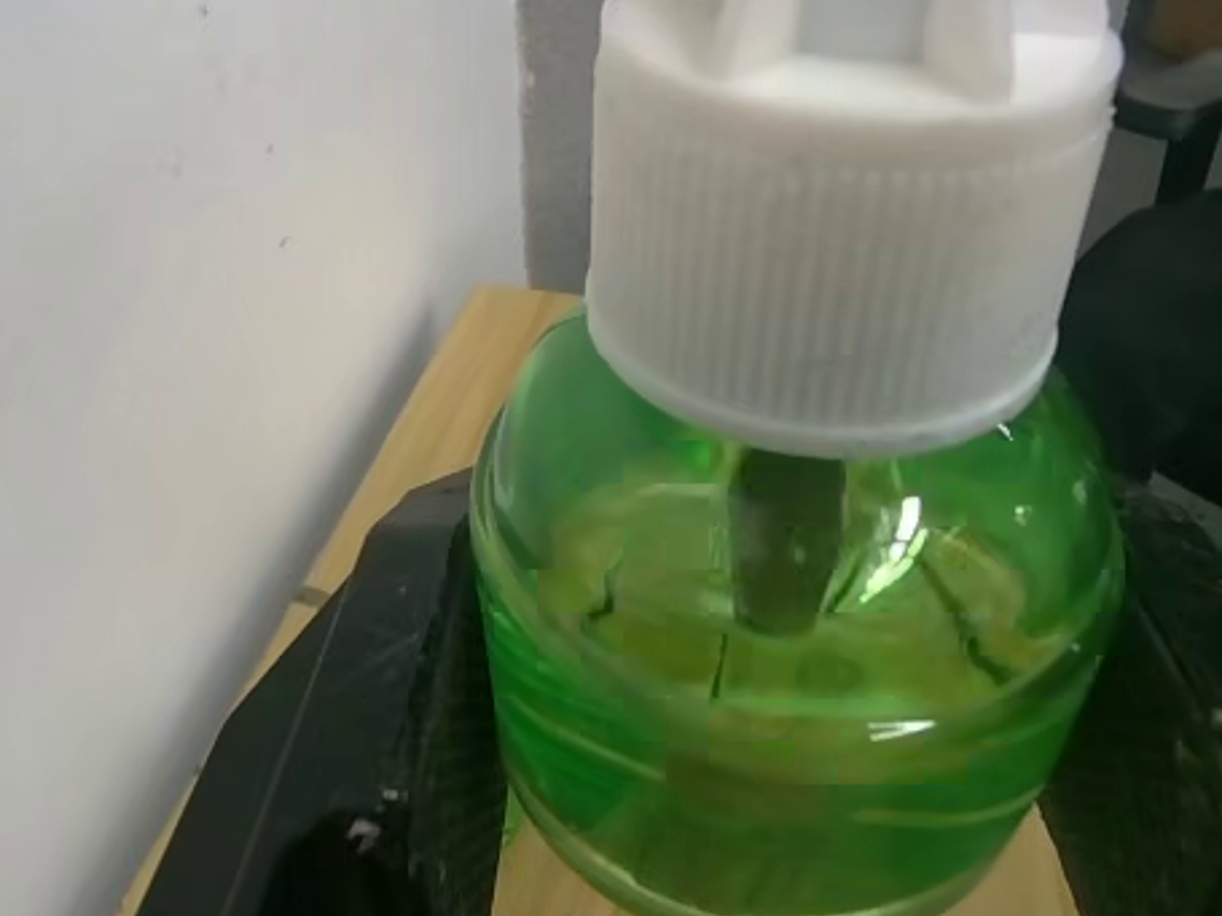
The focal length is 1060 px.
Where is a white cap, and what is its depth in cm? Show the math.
Location: (860, 55)
Endpoints: (597, 95), (1108, 110)
Size in the image = sqrt((1108 - 597)^2 + (110 - 95)^2) = 511 px
Actual size ≈ 2.7 cm
Distance = focal length * actual size / size in the image = 1060 * 2.7 / 511 = 5.6 cm
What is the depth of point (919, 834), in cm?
6.6
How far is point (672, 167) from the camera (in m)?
0.055
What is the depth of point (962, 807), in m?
0.066
